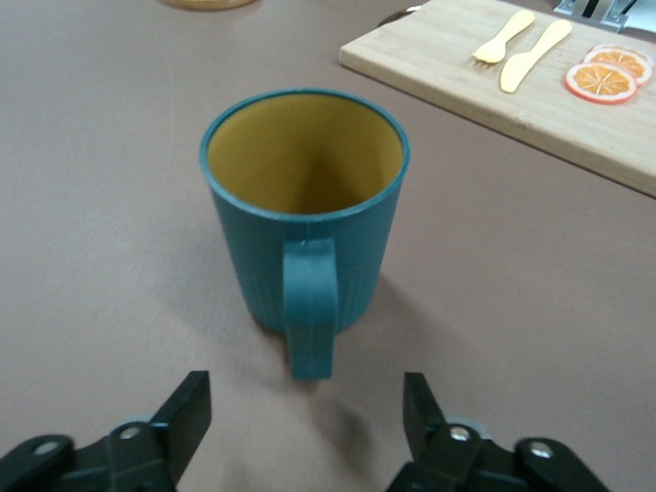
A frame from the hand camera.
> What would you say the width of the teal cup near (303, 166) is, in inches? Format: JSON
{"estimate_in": 2.8}
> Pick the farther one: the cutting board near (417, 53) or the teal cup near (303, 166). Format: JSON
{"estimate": "cutting board"}
